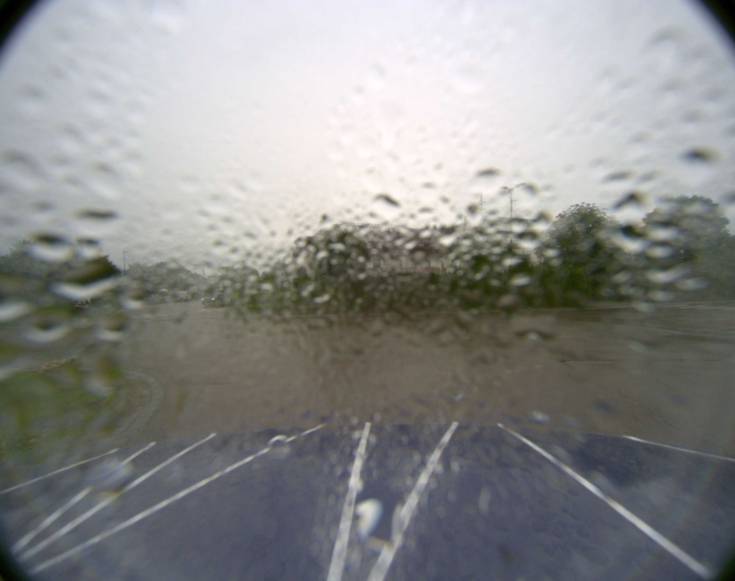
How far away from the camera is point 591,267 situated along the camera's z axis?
22098 millimetres

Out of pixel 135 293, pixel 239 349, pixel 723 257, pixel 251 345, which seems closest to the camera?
pixel 239 349

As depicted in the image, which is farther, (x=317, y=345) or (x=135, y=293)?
(x=135, y=293)

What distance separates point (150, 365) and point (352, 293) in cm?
1264

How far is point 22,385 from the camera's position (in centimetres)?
526

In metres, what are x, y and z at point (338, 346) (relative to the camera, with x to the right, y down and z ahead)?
(-0.96, 1.65, 8.02)

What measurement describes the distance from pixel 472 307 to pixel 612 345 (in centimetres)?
1103

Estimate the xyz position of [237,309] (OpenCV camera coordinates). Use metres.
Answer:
(-11.63, 1.42, 22.80)

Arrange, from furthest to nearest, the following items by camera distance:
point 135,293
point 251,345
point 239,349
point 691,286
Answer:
point 135,293
point 691,286
point 251,345
point 239,349

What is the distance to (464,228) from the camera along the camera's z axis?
71.7m

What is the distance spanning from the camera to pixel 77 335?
12.5 m

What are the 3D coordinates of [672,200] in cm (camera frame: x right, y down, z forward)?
(3428, -1049, 2913)

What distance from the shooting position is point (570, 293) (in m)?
17.8

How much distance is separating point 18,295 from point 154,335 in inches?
846

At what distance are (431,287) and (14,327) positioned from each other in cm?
2720

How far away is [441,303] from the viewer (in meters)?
18.2

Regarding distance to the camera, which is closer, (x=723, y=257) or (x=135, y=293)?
(x=723, y=257)

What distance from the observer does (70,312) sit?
20767mm

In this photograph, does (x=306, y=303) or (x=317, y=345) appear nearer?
(x=317, y=345)

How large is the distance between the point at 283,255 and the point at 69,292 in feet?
76.9

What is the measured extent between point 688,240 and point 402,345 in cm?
3886

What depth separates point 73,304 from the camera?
847 inches

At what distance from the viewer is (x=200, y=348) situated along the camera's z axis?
337 inches
